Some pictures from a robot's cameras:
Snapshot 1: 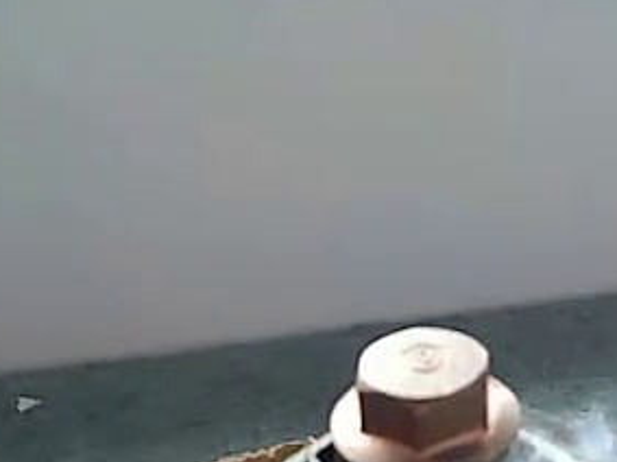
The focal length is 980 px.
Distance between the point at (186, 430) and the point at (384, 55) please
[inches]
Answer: 8.5
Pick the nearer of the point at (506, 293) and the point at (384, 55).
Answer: point at (384, 55)
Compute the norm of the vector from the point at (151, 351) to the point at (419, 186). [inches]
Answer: 6.9
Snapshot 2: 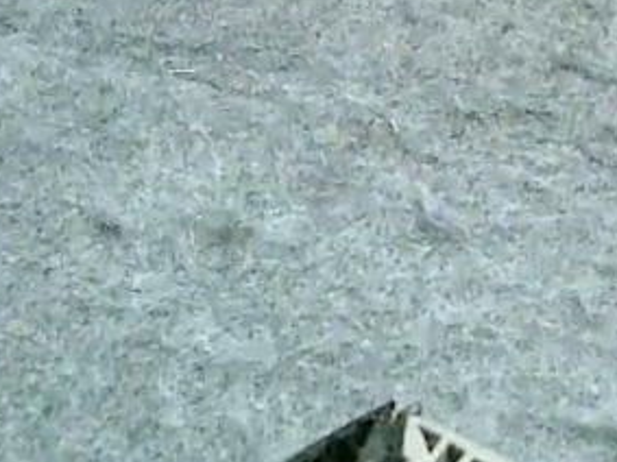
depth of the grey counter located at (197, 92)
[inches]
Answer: 8.4
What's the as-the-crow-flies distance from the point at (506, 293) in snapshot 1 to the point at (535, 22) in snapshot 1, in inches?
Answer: 6.8
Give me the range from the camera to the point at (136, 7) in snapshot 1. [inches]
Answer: 18.7
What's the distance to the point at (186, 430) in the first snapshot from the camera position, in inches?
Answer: 19.0
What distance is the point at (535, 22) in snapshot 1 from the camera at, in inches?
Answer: 21.4
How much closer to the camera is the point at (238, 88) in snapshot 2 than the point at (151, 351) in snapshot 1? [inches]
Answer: 13.2
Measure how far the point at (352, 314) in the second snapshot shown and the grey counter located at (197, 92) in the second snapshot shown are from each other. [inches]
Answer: 2.4
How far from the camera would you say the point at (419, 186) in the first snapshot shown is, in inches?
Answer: 22.2
